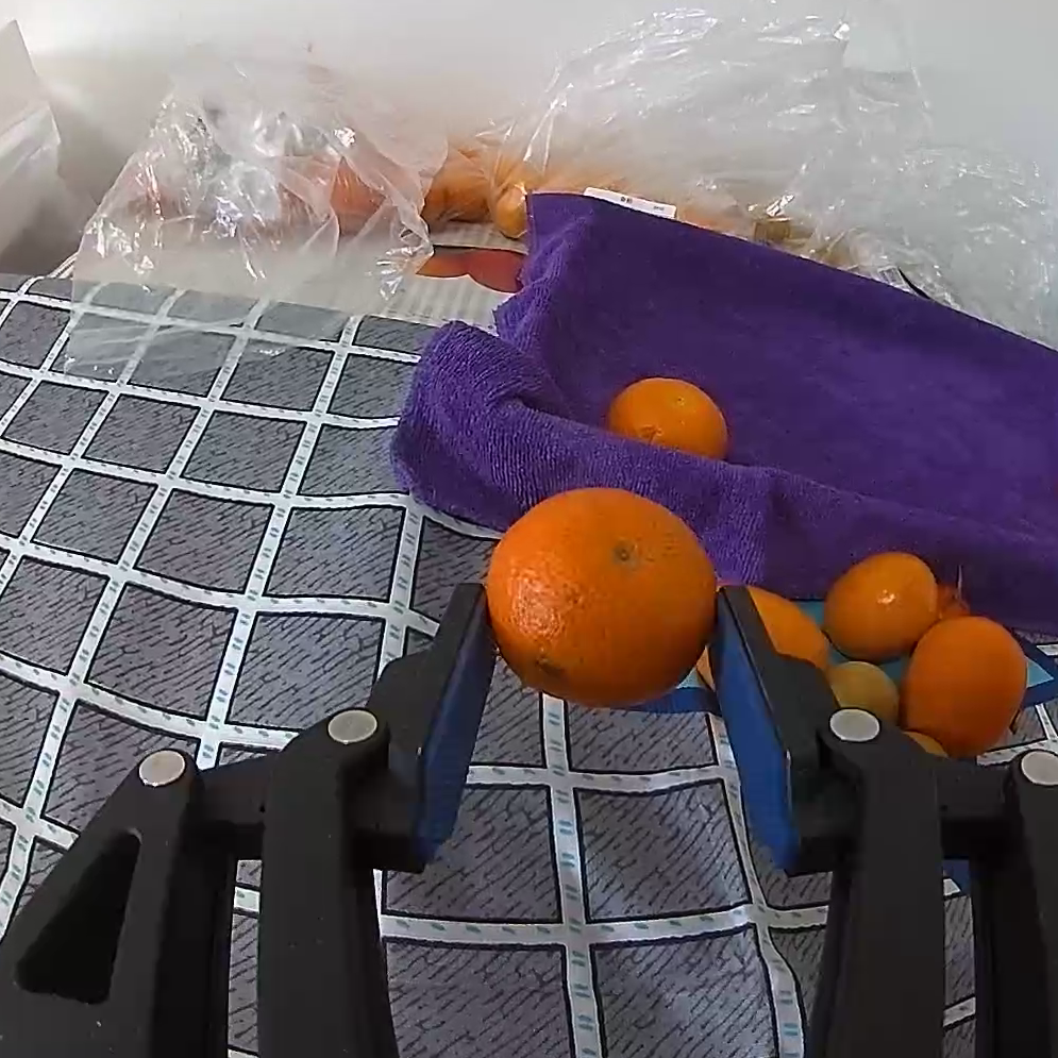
### Within the frame, could more equal-width items be lined up side by side to the left of the purple towel at pixel 886,419 than to its right?
yes

### Which edge of the photo, right or left, is the purple towel at pixel 886,419 nearer to?
right

